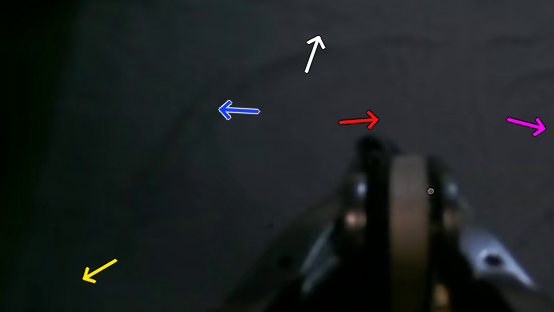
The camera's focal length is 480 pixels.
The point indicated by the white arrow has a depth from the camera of 28.1 cm.
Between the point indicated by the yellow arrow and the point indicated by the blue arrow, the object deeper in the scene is the point indicated by the blue arrow.
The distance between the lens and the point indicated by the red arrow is 26.5 cm.
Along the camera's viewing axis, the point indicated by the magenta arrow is 27.0 cm out.
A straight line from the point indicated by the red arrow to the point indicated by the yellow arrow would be 15.8 cm long.
